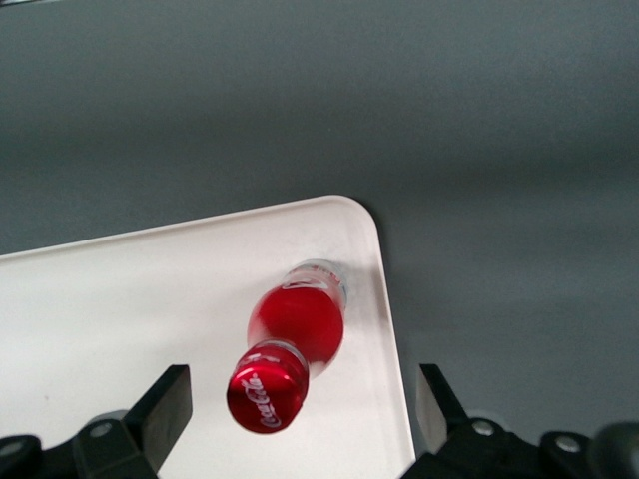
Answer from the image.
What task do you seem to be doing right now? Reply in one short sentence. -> I seem to be reaching to pick up a Coca-Cola bottle from a tray.
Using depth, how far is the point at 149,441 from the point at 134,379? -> 0.254 m
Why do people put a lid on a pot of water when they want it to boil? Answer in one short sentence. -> The lid traps heat and steam, so the water boils faster.
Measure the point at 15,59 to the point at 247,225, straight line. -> 0.235 m
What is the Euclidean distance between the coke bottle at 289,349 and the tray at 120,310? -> 0.234 m
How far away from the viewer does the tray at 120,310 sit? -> 0.323 m
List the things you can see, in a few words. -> Red bottle, white tray, grey surface, black gripper fingers
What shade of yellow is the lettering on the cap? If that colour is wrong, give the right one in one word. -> White
